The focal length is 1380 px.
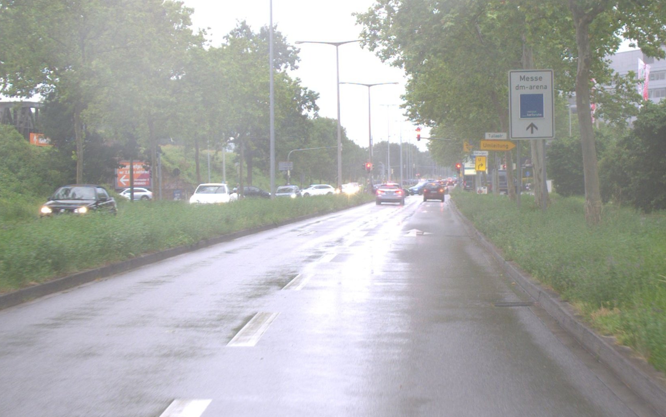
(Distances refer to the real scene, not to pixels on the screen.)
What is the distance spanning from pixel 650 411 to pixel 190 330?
5634 millimetres

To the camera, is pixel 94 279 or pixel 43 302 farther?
pixel 94 279

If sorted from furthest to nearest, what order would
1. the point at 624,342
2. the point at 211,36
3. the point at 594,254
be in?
the point at 211,36, the point at 594,254, the point at 624,342

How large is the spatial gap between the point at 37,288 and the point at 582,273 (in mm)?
6488

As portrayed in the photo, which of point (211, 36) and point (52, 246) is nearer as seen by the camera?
point (52, 246)

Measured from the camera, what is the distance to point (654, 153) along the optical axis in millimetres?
57230

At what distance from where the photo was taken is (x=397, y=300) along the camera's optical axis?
1632cm

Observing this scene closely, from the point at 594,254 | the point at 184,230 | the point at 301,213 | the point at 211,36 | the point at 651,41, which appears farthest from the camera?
the point at 211,36

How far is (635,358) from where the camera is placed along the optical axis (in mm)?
10340

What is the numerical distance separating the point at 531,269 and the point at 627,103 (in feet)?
126

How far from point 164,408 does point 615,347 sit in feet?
13.5

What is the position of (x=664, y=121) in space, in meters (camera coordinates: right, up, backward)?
(13.20, 3.45, -54.92)

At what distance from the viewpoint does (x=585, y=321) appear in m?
13.0

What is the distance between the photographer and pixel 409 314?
14.6 meters

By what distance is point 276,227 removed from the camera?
38.9 meters

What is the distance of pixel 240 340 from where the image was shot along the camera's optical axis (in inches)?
490

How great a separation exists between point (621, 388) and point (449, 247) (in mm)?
17753

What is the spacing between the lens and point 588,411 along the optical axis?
8.84 m

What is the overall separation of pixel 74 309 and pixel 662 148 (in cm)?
4484

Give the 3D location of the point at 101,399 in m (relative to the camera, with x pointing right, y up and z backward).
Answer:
(-1.54, -1.27, -9.25)

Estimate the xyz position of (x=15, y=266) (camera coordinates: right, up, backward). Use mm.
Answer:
(-3685, -671, -16101)

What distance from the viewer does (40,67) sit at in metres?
54.9

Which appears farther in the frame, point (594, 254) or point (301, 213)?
point (301, 213)
